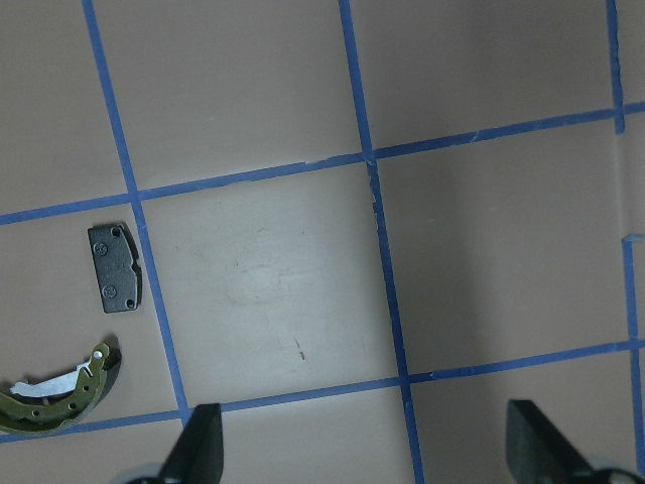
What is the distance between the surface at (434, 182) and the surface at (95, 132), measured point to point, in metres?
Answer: 0.341 metres
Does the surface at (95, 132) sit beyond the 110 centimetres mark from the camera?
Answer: no
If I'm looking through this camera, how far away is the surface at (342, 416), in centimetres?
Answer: 50.7 centimetres
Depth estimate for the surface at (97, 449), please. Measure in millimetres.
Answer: 521 millimetres
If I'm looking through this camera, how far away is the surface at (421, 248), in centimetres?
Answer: 47.5 centimetres
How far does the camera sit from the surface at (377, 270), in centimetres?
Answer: 48.0 centimetres
